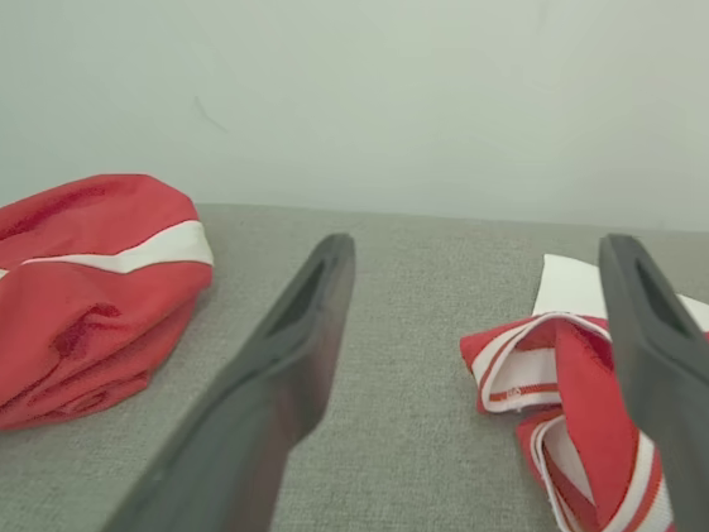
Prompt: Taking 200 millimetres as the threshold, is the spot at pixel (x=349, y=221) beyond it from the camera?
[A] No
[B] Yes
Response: [B] Yes

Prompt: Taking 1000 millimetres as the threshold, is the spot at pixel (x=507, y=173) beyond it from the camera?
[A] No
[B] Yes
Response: [A] No

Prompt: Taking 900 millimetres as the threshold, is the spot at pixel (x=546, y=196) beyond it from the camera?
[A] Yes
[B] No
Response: [B] No

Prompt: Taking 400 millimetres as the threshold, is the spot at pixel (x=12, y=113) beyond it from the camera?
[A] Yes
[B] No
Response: [A] Yes

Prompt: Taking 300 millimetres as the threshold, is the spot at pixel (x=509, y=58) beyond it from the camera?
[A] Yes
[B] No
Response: [A] Yes

